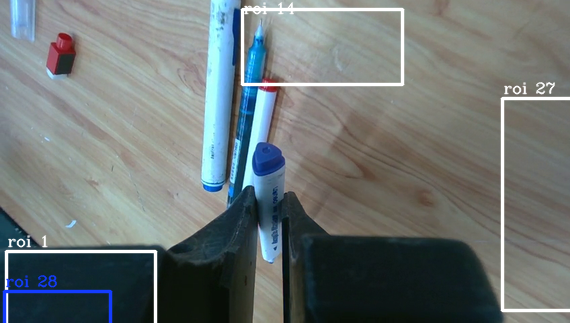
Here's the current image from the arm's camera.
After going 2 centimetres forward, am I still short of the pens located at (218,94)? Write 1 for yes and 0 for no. 1
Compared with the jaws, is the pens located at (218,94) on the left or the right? left
